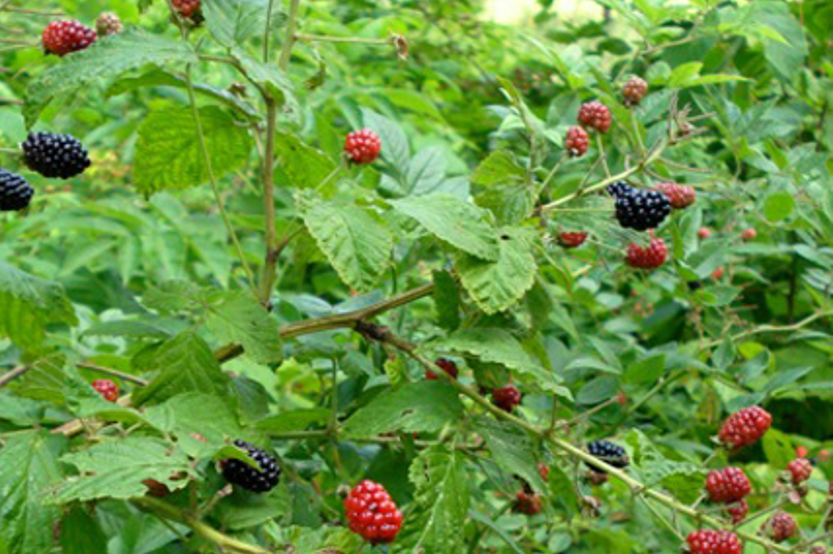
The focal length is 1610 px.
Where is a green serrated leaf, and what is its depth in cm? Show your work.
Pixel: (104, 67)
Endpoints: (24, 100), (182, 41)
Size in pixels = sqrt((182 - 24)^2 + (100 - 41)^2) = 169 px
Actual size: about 4.8 cm
Distance = focal length * actual size / size in pixels = 1610 * 4.8 / 169 = 45.7 cm
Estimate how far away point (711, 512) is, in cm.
51.1
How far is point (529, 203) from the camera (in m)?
0.508
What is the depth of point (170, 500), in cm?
48.0
